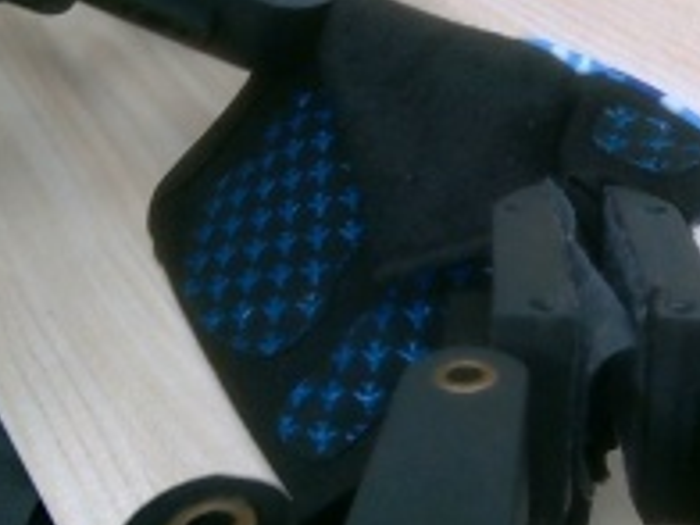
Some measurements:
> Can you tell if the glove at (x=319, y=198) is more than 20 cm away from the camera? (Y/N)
N
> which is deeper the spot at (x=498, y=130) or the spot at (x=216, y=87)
spot at (x=216, y=87)
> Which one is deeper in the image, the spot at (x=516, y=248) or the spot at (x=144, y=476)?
spot at (x=144, y=476)
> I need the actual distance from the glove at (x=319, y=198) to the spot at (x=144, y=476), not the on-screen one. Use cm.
6.7
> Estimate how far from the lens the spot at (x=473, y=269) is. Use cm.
10.0
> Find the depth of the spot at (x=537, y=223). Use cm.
8.6
